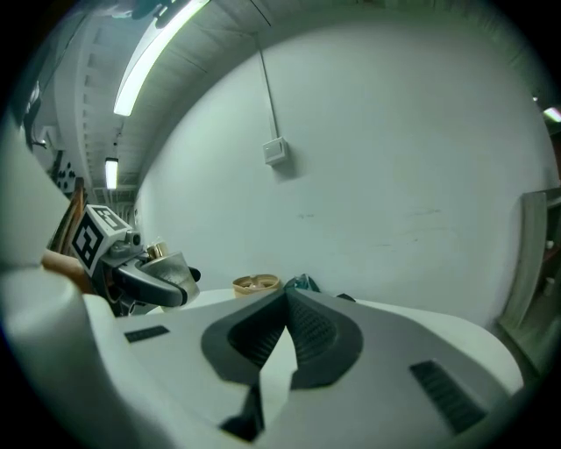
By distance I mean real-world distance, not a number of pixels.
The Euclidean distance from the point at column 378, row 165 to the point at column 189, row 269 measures 58.2 cm.
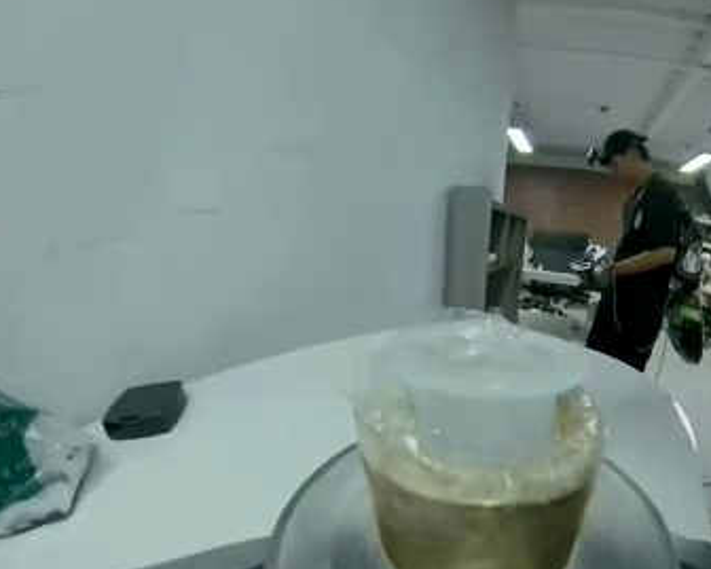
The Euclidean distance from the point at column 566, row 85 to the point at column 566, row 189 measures 174.5 cm.
